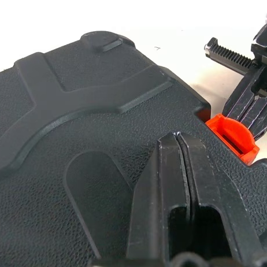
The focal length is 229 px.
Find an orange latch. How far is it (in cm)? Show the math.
Location: (233, 138)
Edges: (215, 115), (256, 156)
Apparent size = √((256 − 215)² + (156 − 115)²) = 58 px
True size ≈ 2.7 cm
Distance = focal length × true size / apparent size = 229 × 2.7 / 58 = 10.7 cm
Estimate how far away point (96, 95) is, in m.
0.125
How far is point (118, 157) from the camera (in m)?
0.106
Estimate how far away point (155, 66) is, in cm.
13.7
